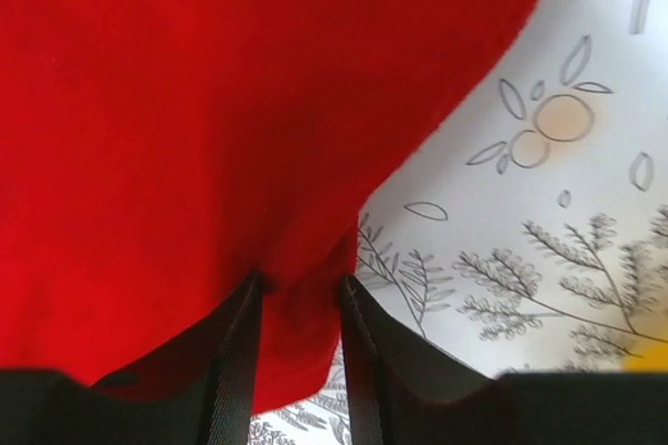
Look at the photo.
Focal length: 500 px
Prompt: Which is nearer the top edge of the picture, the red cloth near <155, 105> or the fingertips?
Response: the red cloth near <155, 105>

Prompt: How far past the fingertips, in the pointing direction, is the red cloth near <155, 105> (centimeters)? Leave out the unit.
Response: 2

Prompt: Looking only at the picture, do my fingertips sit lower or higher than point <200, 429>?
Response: higher

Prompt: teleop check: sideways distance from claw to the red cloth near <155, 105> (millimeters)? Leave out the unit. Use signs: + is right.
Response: -37

